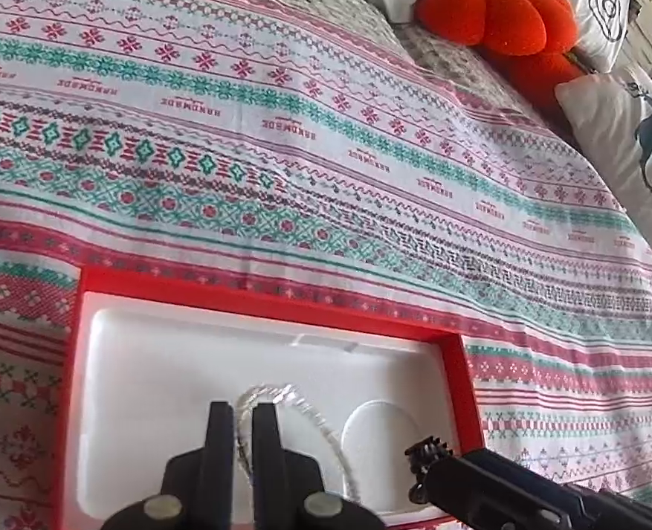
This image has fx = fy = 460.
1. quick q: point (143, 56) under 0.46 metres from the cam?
Yes.
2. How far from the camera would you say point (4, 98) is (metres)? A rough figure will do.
That's 0.20 metres.
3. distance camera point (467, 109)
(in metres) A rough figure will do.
It's 0.48 metres away.
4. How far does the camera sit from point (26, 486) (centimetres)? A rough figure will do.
I'd say 13 centimetres.
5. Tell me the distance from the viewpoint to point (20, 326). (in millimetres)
Roughly 160 millimetres from the viewpoint.
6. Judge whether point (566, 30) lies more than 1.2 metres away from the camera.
No.
